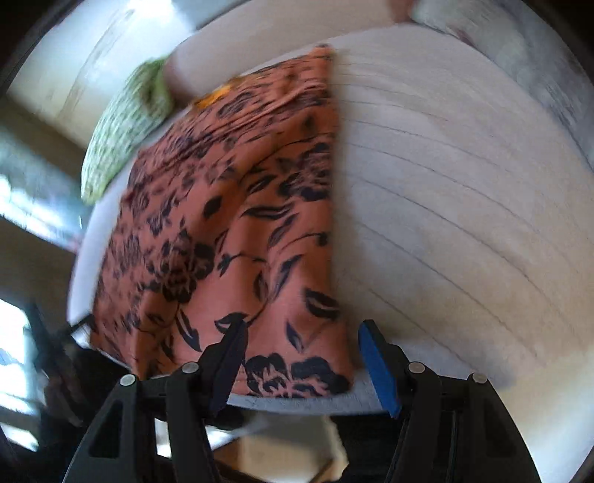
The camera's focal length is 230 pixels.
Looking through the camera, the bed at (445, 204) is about 145 mm away.
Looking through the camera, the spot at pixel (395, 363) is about 78 mm away.
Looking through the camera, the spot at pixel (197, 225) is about 178 mm away.
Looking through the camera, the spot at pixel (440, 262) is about 133 mm away.
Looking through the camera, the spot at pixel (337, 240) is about 170 mm away.
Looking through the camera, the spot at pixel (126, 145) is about 539 mm away.
